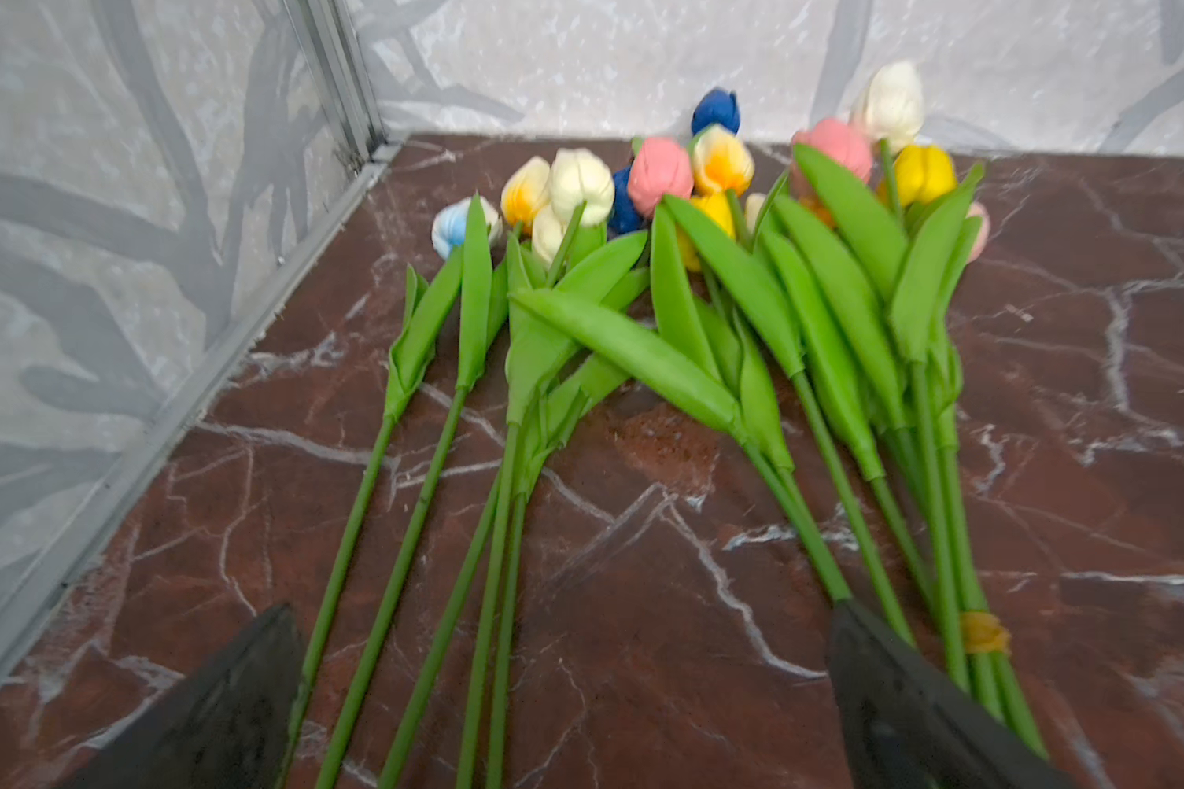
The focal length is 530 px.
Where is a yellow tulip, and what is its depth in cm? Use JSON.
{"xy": [721, 154], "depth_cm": 29.9}
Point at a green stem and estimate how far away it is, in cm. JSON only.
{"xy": [459, 400], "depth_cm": 24.3}
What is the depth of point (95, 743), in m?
0.171
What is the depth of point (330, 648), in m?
0.186
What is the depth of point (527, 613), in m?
0.189
